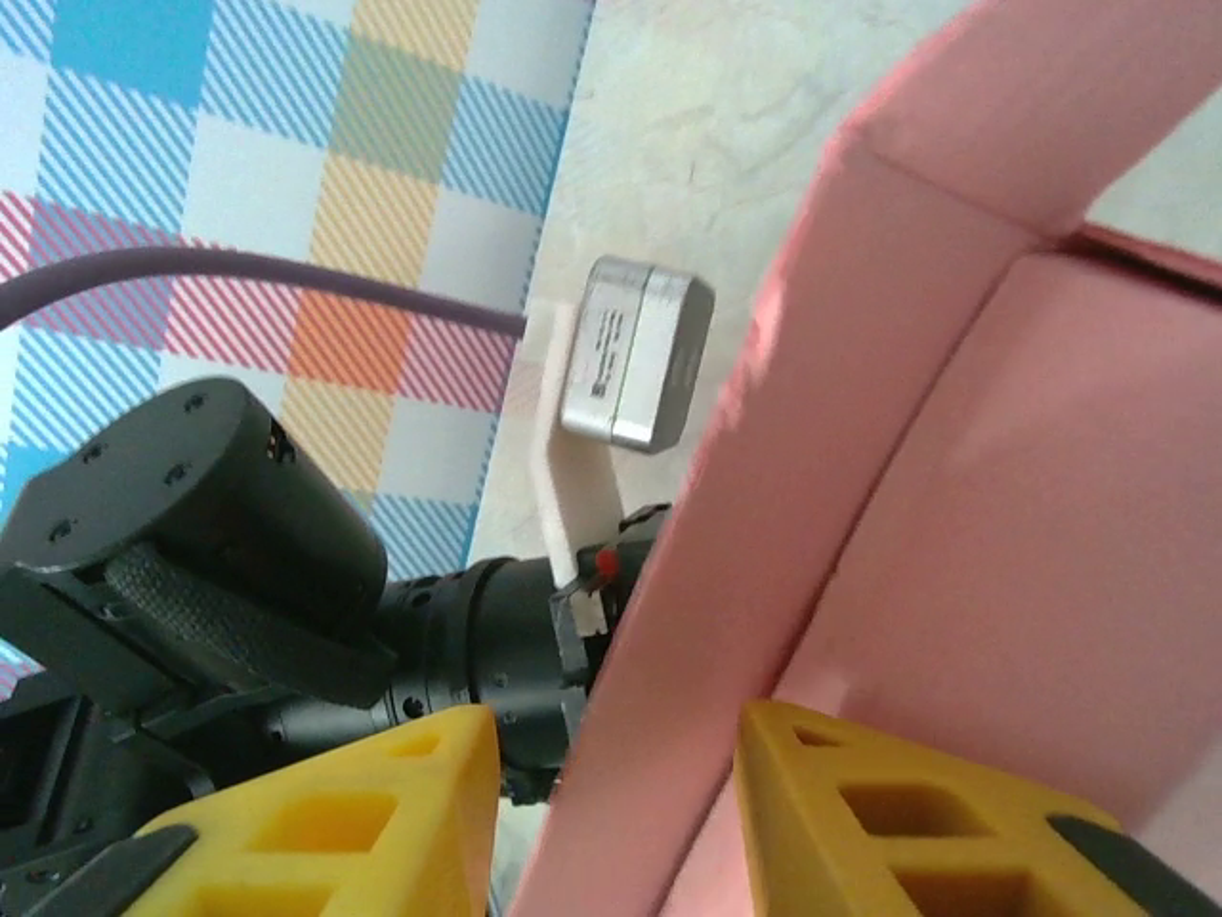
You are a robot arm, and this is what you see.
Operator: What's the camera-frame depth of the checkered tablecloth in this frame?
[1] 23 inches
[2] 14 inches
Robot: [1] 23 inches
